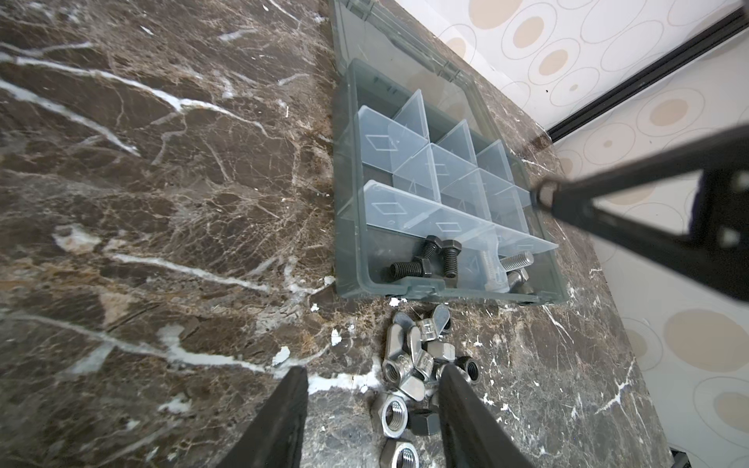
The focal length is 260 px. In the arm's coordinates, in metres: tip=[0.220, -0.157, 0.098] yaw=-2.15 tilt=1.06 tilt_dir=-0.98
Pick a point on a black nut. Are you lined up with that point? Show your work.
Black nut: pixel (422, 418)
Where the gripper would land if it went straight down: (282, 383)
Offset right in the image ~ 0.099 m
Offset up in the image ~ -0.023 m
Image right, in the arm's axes = (cos(yaw), sin(yaw)) = (cos(-2.15), sin(-2.15)) = (-0.547, -0.837)
Image up, in the arm's axes = (-sin(yaw), cos(yaw)) = (0.837, -0.547)
Move = offset right * image right + offset up * image up = 0.099 * (-0.547, -0.837) + (-0.023) * (0.837, -0.547) = (-0.073, -0.070) m
Target = tip + move = (0.220, -0.157) + (-0.073, -0.070) = (0.147, -0.227) m
Length of the move = sqrt((-0.073)**2 + (-0.070)**2) = 0.101 m
Lined up (within 0.02 m)? 0.101 >= 0.02, so no
